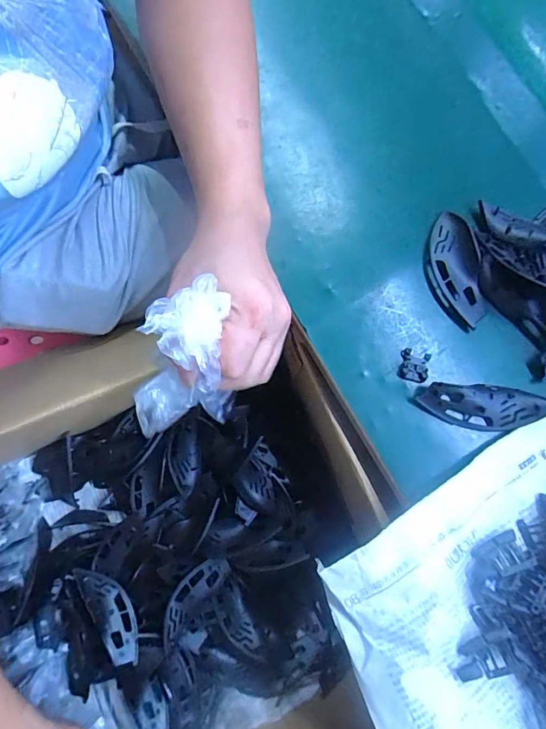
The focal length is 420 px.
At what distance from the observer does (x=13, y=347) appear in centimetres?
54.7

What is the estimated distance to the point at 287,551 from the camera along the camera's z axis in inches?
17.29

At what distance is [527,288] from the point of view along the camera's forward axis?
34.8cm

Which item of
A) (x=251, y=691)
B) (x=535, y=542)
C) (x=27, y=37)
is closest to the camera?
(x=27, y=37)

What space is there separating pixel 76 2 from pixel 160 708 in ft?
1.939

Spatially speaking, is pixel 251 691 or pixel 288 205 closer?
pixel 288 205

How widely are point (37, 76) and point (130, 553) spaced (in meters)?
0.415

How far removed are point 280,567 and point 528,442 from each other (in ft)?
0.859

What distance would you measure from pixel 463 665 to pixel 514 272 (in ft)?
0.962

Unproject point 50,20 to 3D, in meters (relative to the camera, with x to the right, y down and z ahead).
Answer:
(-0.136, -0.211, 0.252)

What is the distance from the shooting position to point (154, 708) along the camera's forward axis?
1.415 ft

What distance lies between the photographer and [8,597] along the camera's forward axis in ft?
1.466

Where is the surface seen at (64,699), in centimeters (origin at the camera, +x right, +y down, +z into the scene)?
(-20.0, 32.0, 41.5)

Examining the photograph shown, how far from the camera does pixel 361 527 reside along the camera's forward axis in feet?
1.430

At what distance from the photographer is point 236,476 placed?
440mm

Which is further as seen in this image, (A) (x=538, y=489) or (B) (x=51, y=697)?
(B) (x=51, y=697)

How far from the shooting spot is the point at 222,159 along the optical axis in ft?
1.003

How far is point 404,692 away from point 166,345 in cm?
28.1

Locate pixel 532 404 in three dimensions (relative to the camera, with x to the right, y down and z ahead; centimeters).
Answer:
(20.1, 3.1, 33.1)

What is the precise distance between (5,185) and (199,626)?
429 millimetres

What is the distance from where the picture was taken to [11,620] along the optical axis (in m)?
0.440

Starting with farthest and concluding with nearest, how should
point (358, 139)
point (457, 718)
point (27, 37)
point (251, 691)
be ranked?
point (251, 691)
point (358, 139)
point (457, 718)
point (27, 37)

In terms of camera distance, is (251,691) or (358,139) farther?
(251,691)
